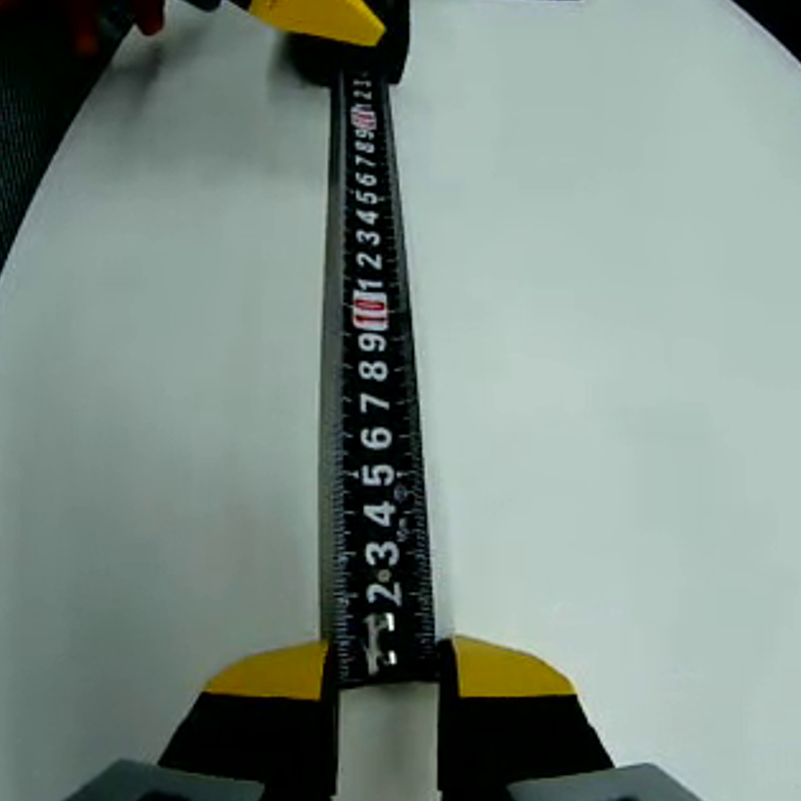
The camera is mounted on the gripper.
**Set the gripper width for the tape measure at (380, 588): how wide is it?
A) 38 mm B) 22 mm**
B) 22 mm

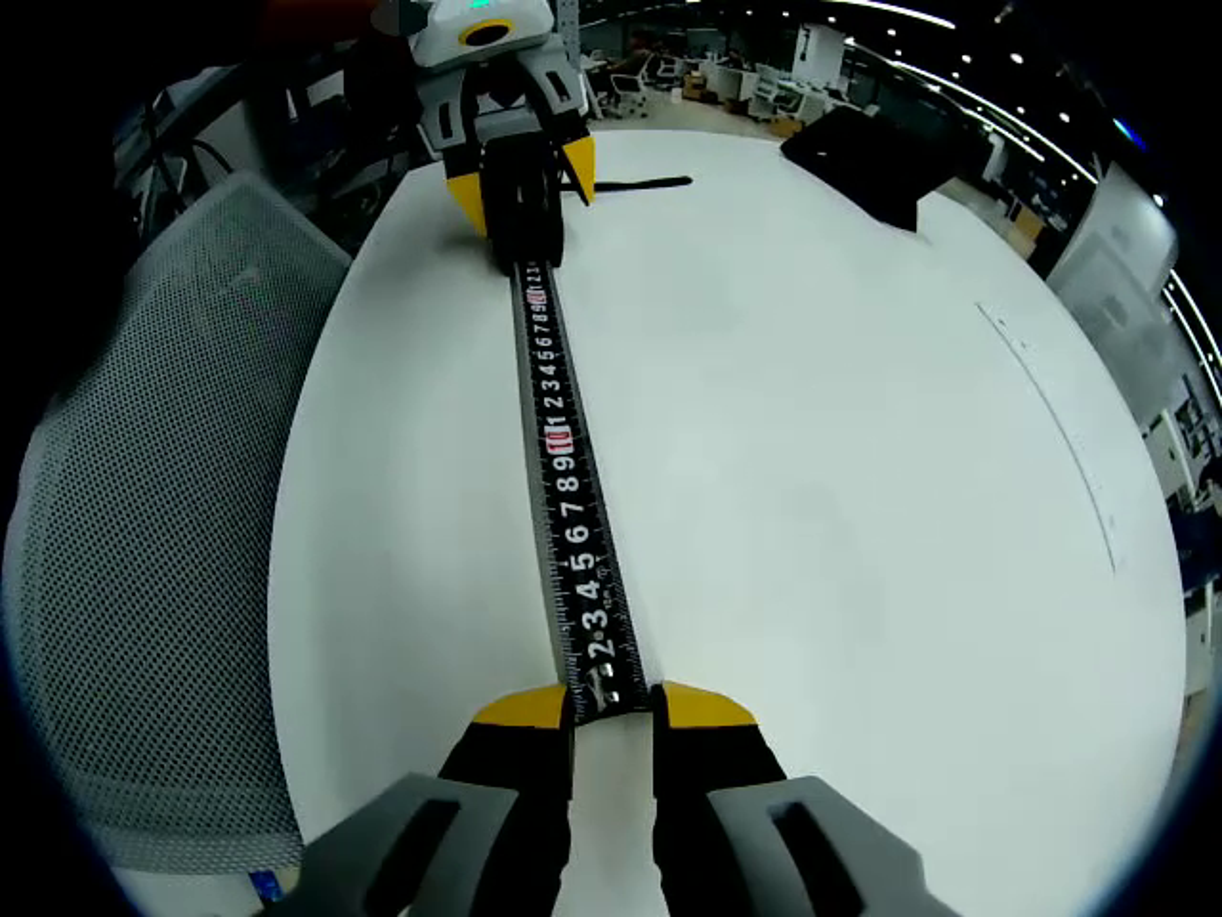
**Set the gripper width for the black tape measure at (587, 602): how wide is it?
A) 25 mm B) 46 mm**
A) 25 mm

